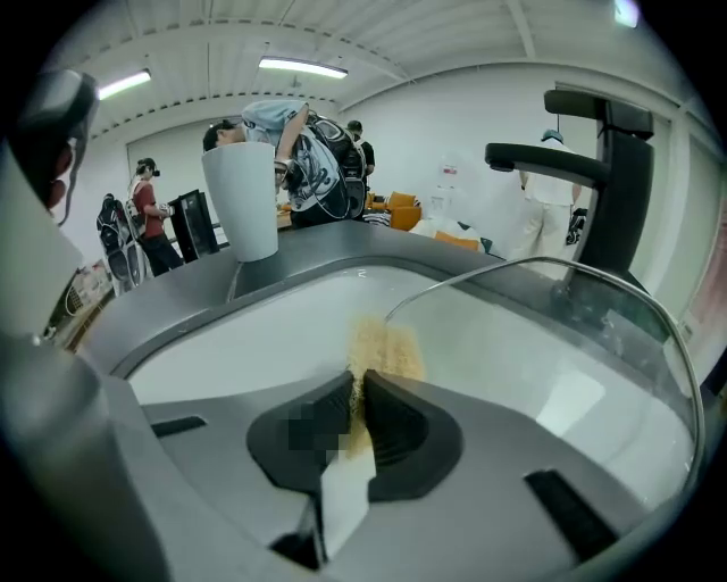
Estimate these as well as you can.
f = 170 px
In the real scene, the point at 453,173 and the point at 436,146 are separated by 2.0 ft, point to point.
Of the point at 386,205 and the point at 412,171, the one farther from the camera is the point at 386,205.
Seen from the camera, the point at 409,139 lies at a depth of 7.3 ft.
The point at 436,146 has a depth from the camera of 6.6 ft.
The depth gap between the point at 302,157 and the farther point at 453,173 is 3.9 ft.
